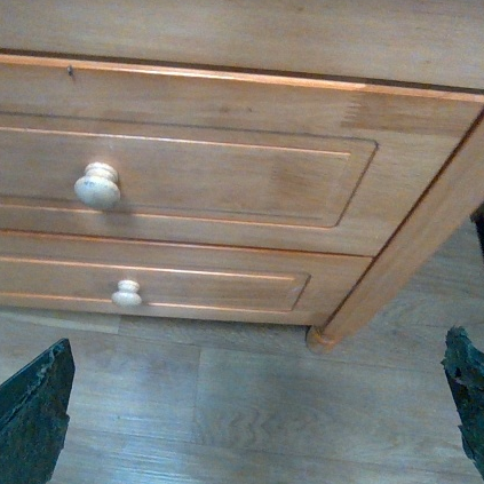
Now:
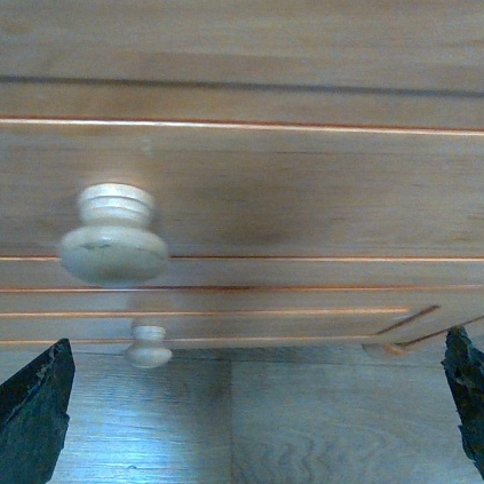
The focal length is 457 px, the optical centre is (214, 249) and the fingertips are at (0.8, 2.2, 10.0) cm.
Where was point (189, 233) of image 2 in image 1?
[135, 195]
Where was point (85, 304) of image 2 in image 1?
[87, 253]
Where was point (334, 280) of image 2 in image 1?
[226, 239]
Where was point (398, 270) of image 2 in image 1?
[258, 232]
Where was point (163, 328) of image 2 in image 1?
[137, 283]
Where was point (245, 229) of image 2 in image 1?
[162, 193]
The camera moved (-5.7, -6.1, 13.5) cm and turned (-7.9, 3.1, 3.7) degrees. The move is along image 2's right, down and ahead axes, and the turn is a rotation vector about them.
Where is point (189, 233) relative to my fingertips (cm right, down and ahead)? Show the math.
Match in image 1: (135, 195)
Lens distortion: small
Without the rotation = (135, 195) rotated by (7.9, -3.1, -3.7) degrees = (101, 135)
Shift in y = 135 - 233 = -98 px
Pixels from centre = 135 - 249 = -114 px
Depth = (focal length * move down - pixels from centre * move ahead) / shift = (457 * (-6.1) - (-114) * 13.5) / (-98) = (-2787.7 - (-1539)) / (-98) = -1248.7 / (-98) = 12.7 cm
Right of the camera = (x - centre x) * depth / focal length = (189 - 214) * 12.7 / 457 = -0.7 cm
Down from the camera = (y - centre y) * depth / focal length = (233 - 249) * 12.7 / 457 = -0.4 cm
Offset = (right, down, depth) - fingertips = (-0.7, -0.4, 12.7) - (0.8, 2.2, 10.0) = (-1.5, -2.6, 2.7) cm
Is that point where the fingertips would close? no
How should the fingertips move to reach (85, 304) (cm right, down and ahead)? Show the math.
Match in image 1: (87, 253)
Lens distortion: small
Without the rotation = (87, 253) rotated by (7.9, -3.1, -3.7) degrees = (57, 198)
Shift in y = 198 - 304 = -106 px
Pixels from centre = 198 - 249 = -51 px
Depth = (focal length * move down - pixels from centre * move ahead) / shift = (457 * (-6.1) - (-51) * 13.5) / (-106) = (-2787.7 - (-688.5)) / (-106) = -2099.2 / (-106) = 19.8 cm
Right of the camera = (x - centre x) * depth / focal length = (85 - 214) * 19.8 / 457 = -5.6 cm
Down from the camera = (y - centre y) * depth / focal length = (304 - 249) * 19.8 / 457 = 2.4 cm
Offset = (right, down, depth) - fingertips = (-5.6, 2.4, 19.8) - (0.8, 2.2, 10.0) = (-6.4, 0.2, 9.8) cm
Is that point where the fingertips would close? no
